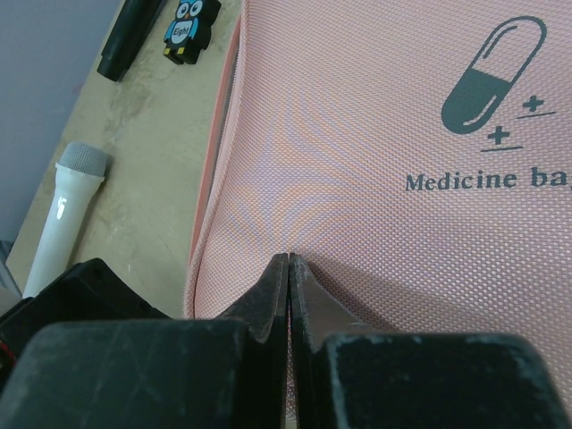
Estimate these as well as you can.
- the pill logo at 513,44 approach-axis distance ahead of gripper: 4.3 cm.
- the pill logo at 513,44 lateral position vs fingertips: 7.8 cm to the right.
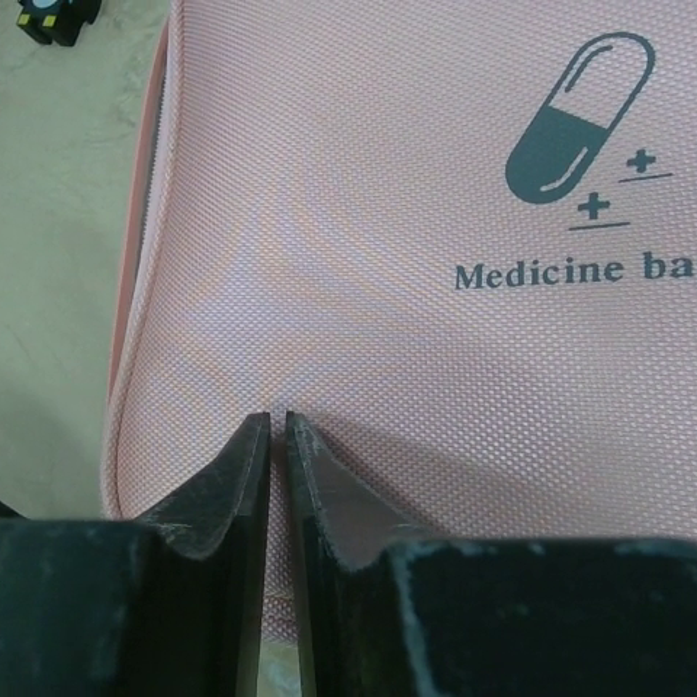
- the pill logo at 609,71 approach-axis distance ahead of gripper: 5.8 cm.
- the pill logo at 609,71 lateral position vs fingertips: 8.1 cm to the right.
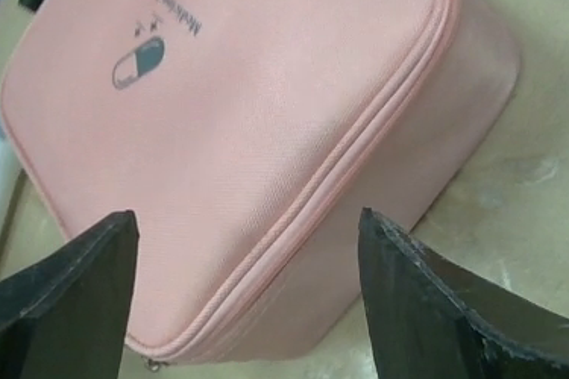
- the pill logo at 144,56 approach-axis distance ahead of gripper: 14.9 cm.
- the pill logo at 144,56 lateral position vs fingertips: 5.2 cm to the left.
